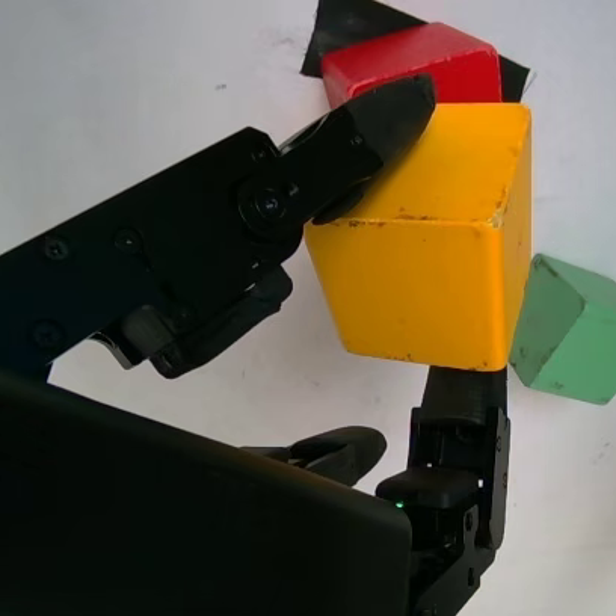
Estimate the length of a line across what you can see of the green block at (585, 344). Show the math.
True size ≈ 6.0 cm
Edges: (572, 398), (602, 276)
Apparent size = √((602 − 572)² + (398 − 276)²) = 126 px
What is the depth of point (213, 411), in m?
0.299
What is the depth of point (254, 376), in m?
0.291
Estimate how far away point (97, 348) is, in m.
0.263
